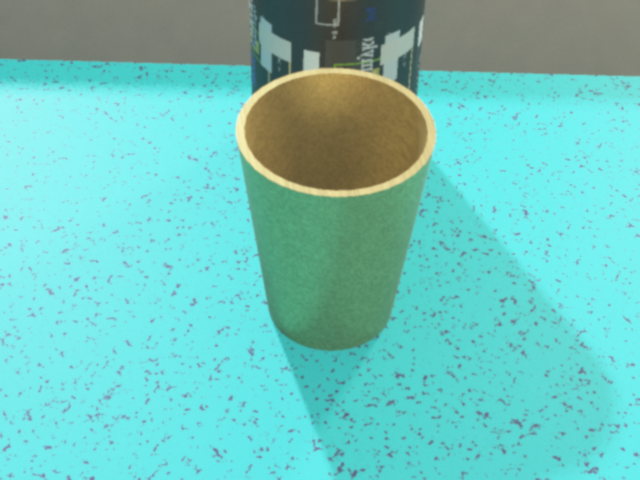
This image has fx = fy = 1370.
Q: I want to know how far the spot at (269, 52) is from the camera. Measure in meters.
A: 0.57
Q: distance camera the cup near (329, 233)
Measure in meters.
A: 0.49
Q: For this image, determine the depth of the spot at (269, 207). Measure in meters.
A: 0.49
Q: Compute the depth difference, the spot at (221, 93) minus the spot at (507, 387). Measure in meters.
A: 0.13
